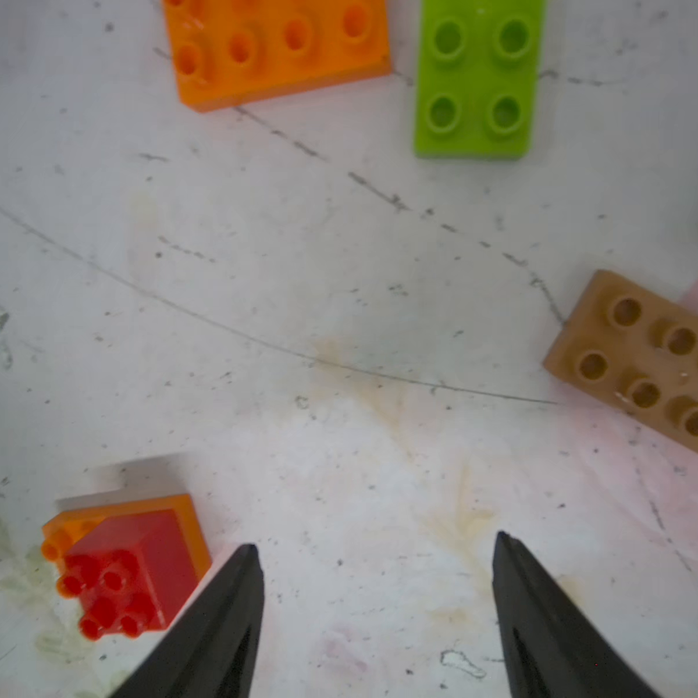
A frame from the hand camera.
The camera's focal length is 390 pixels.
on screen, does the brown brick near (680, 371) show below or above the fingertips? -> above
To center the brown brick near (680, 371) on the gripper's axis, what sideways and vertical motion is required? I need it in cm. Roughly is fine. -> right: 9 centimetres, up: 3 centimetres
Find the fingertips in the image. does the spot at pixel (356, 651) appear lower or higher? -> lower
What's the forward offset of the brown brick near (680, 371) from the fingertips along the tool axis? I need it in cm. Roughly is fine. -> 3 centimetres
